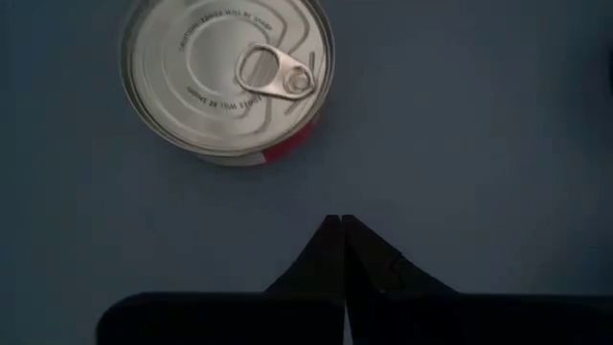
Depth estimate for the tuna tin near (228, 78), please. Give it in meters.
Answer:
0.125 meters
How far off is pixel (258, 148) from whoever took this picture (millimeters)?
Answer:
122 millimeters
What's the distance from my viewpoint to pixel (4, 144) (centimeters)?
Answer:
14.6 centimeters
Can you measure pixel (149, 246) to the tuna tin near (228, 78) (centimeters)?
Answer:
8.5 centimeters
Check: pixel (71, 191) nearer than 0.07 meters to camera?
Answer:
no
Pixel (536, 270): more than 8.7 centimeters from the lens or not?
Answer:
yes
